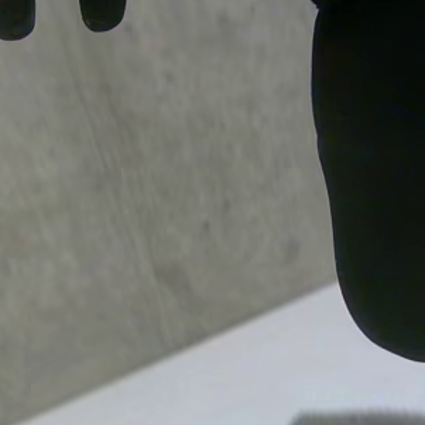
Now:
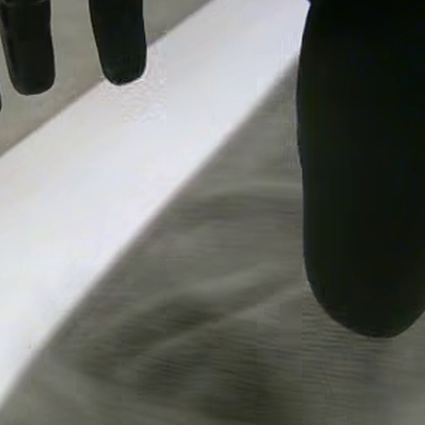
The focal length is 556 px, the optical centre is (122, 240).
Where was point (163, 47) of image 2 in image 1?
[198, 356]
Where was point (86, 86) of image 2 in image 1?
[122, 373]
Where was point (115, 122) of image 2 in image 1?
out of view
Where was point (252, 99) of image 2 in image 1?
out of view
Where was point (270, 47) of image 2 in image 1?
[288, 410]
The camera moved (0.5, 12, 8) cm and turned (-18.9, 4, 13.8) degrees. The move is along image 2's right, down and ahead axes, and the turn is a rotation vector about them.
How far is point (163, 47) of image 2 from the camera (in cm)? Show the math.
Match in image 1: (198, 356)
Lens distortion: small
Without the rotation = (198, 356) rotated by (18.9, -4, -13.8) degrees = (161, 156)
Shift in y = 156 - 47 = 109 px
Pixels from centre = 156 - 240 = -84 px
Depth = (focal length × move down - pixels from centre × move ahead) / shift = (556 × 12 - (-84) × 8) / 109 = (6672 - (-672)) / 109 = 7344 / 109 = 67.4 cm
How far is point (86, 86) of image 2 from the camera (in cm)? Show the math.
Match in image 1: (122, 373)
Lens distortion: small
Without the rotation = (122, 373) rotated by (18.9, -4, -13.8) degrees = (93, 190)
Shift in y = 190 - 86 = 104 px
Pixels from centre = 190 - 240 = -50 px
Depth = (focal length × move down - pixels from centre × move ahead) / shift = (556 × 12 - (-50) × 8) / 104 = (6672 - (-400)) / 104 = 7072 / 104 = 68.0 cm
